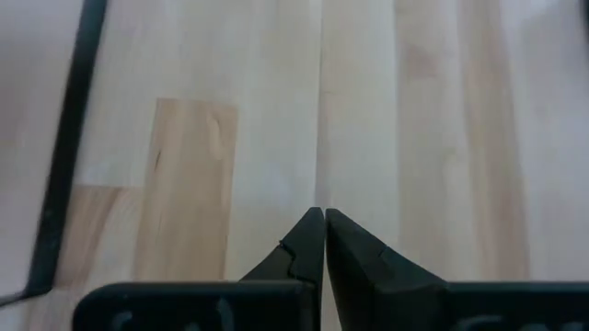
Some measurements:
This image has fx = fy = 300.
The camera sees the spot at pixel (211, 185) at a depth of 164 mm.
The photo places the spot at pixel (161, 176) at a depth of 157 mm.
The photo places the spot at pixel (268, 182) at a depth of 171 mm.
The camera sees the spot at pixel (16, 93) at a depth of 154 mm.
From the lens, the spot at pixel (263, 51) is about 185 mm away.
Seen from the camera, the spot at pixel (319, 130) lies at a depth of 185 mm.
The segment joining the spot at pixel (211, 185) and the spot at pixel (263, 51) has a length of 89 mm.
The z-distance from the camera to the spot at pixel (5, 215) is 141 mm.
